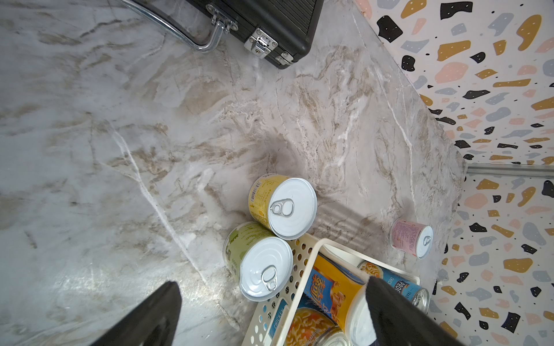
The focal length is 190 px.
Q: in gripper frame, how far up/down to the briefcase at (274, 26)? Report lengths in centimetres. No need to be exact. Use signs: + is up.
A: 13
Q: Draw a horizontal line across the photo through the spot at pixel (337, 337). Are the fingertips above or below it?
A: above
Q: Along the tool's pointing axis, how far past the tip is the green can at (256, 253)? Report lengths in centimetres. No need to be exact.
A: 10
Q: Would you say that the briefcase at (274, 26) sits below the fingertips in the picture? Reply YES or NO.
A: NO
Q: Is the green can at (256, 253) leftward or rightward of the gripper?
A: left
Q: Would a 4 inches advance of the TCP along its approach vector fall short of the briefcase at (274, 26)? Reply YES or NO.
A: YES
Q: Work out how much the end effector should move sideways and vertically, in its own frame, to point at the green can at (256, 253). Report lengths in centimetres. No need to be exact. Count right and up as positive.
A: [-2, -8]
